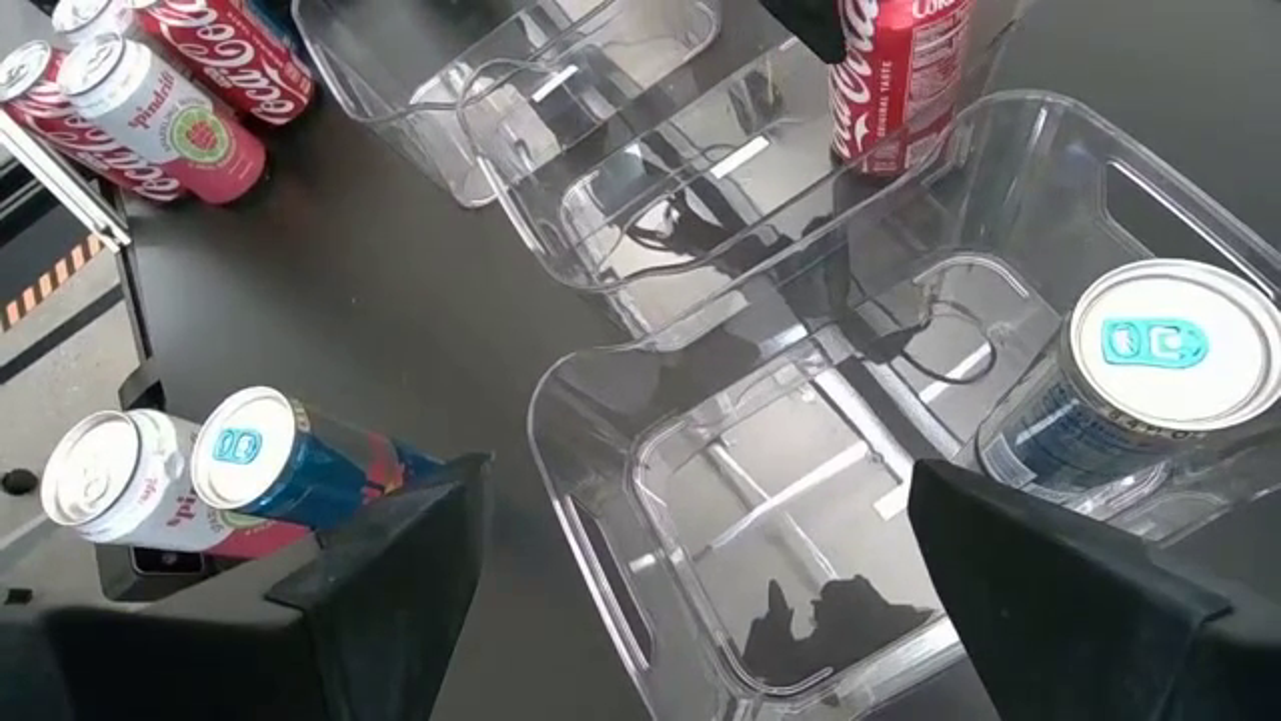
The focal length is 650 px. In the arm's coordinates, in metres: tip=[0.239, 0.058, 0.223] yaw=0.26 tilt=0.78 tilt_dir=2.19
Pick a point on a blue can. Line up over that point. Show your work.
Blue can: at (1141, 371)
Going straight down, the gripper lands at: (825, 564)
Error right in the image ≈ 0.102 m
Error up in the image ≈ 0.042 m
Image right, in the arm's axes = (cos(yaw), sin(yaw)) = (cos(0.26), sin(0.26)) = (0.966, 0.257)
Image up, in the arm's axes = (-sin(yaw), cos(yaw)) = (-0.257, 0.966)
Move = error right * image right + error up * image up = 0.102 * (0.966, 0.257) + 0.042 * (-0.257, 0.966) = (0.088, 0.067) m
Goal = tip + move = (0.239, 0.058) + (0.088, 0.067) = (0.327, 0.125) m
Distance to move = sqrt(0.088^2 + 0.067^2) = 0.111 m
Lined up before the move (within 0.02 m)? 0.111 >= 0.02, so no
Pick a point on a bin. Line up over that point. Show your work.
Bin: at (801, 511)
Going straight down, the gripper lands at: (825, 564)
Error right in the image ≈ -0.010 m
Error up in the image ≈ 0.026 m
Image right, in the arm's axes = (cos(yaw), sin(yaw)) = (cos(0.26), sin(0.26)) = (0.966, 0.257)
Image up, in the arm's axes = (-sin(yaw), cos(yaw)) = (-0.257, 0.966)
Move = error right * image right + error up * image up = -0.010 * (0.966, 0.257) + 0.026 * (-0.257, 0.966) = (-0.016, 0.023) m
Goal = tip + move = (0.239, 0.058) + (-0.016, 0.023) = (0.223, 0.081) m
Distance to move = sqrt((-0.016)^2 + 0.023^2) = 0.028 m
Lined up before the move (within 0.02 m)? 0.028 >= 0.02, so no
